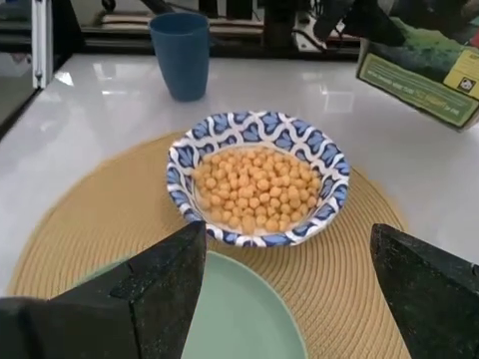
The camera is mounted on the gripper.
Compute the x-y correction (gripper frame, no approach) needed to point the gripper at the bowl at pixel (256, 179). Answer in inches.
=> left 0.6 in, then down 2.4 in
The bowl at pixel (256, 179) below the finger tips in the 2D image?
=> no
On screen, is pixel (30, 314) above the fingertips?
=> no
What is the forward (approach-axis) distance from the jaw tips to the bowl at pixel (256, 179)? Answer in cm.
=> 22.1 cm
